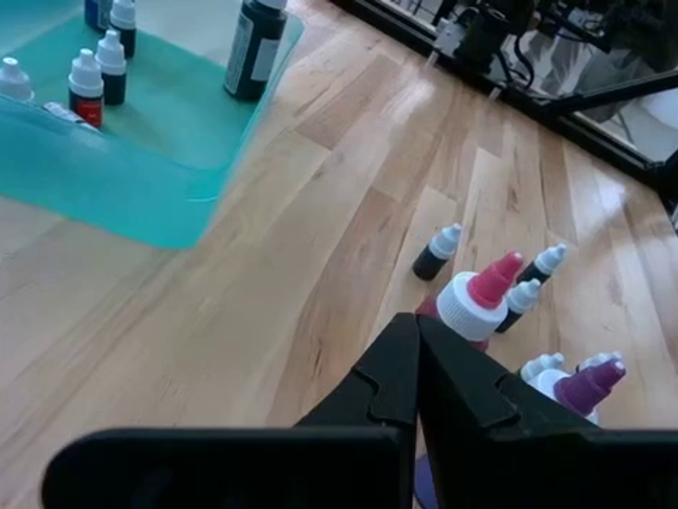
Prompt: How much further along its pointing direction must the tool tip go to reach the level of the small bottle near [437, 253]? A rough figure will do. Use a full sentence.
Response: The approach depth from the fingertips to the small bottle near [437, 253] is about 20 cm.

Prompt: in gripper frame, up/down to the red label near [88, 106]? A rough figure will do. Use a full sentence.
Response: In the gripper frame, the red label near [88, 106]'s up/down displacement from the approach line is 5 cm up.

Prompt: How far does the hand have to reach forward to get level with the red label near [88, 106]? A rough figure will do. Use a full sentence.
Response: Counting only the direction the gripper points, the red label near [88, 106] is ahead of the jaw tips by 20 cm.

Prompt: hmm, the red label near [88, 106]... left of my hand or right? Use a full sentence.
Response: Relative to the end effector, the red label near [88, 106] falls on the left.

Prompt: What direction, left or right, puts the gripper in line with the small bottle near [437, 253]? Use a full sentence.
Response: Relative to the end effector, the small bottle near [437, 253] falls on the right.

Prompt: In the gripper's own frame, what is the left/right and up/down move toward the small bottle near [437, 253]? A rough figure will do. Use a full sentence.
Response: The sideways and vertical offset from the gripper's axis to the small bottle near [437, 253] is 3 cm right and 5 cm down.

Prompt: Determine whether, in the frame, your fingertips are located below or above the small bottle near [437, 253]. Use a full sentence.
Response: The fingertips appear below the small bottle near [437, 253] in the frame.

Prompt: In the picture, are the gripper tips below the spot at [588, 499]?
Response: No.

